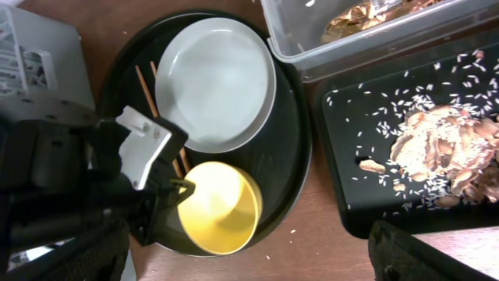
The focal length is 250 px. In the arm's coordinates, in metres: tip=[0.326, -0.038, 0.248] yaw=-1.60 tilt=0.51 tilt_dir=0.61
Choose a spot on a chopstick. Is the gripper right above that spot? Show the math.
Chopstick: pixel (137, 69)
Where the gripper would land: (307, 162)
Error right in the picture: about -0.275 m
Error up in the picture: about 0.141 m
Picture right, in the arm's axes = (cos(yaw), sin(yaw)) = (cos(-1.60), sin(-1.60)) = (-0.029, -1.000)
Picture up, in the arm's axes = (-sin(yaw), cos(yaw)) = (1.000, -0.029)
Move = error right * picture right + error up * picture up = -0.275 * (-0.029, -1.000) + 0.141 * (1.000, -0.029) = (0.149, 0.271) m
New position = tip + move = (0.326, -0.038) + (0.149, 0.271) = (0.475, 0.233) m
Distance to move = sqrt(0.149^2 + 0.271^2) = 0.309 m
Lined up (within 0.02 m)? 0.309 >= 0.02, so no
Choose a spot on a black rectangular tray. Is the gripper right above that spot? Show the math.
Black rectangular tray: pixel (368, 199)
Where the gripper would land: (307, 162)
Error right in the picture: about 0.073 m
Error up in the picture: about -0.046 m
Picture right, in the arm's axes = (cos(yaw), sin(yaw)) = (cos(-1.60), sin(-1.60)) = (-0.029, -1.000)
Picture up, in the arm's axes = (-sin(yaw), cos(yaw)) = (1.000, -0.029)
Move = error right * picture right + error up * picture up = 0.073 * (-0.029, -1.000) + (-0.046) * (1.000, -0.029) = (-0.048, -0.072) m
New position = tip + move = (0.326, -0.038) + (-0.048, -0.072) = (0.278, -0.110) m
Distance to move = sqrt((-0.048)^2 + (-0.072)^2) = 0.087 m
Lined up (within 0.02 m)? 0.087 >= 0.02, so no
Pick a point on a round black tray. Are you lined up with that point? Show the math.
Round black tray: pixel (273, 157)
Where the gripper would land: (307, 162)
Error right in the picture: about -0.048 m
Error up in the picture: about 0.004 m
Picture right, in the arm's axes = (cos(yaw), sin(yaw)) = (cos(-1.60), sin(-1.60)) = (-0.029, -1.000)
Picture up, in the arm's axes = (-sin(yaw), cos(yaw)) = (1.000, -0.029)
Move = error right * picture right + error up * picture up = -0.048 * (-0.029, -1.000) + 0.004 * (1.000, -0.029) = (0.005, 0.048) m
New position = tip + move = (0.326, -0.038) + (0.005, 0.048) = (0.331, 0.010) m
Distance to move = sqrt(0.005^2 + 0.048^2) = 0.048 m
Lined up (within 0.02 m)? 0.048 >= 0.02, so no
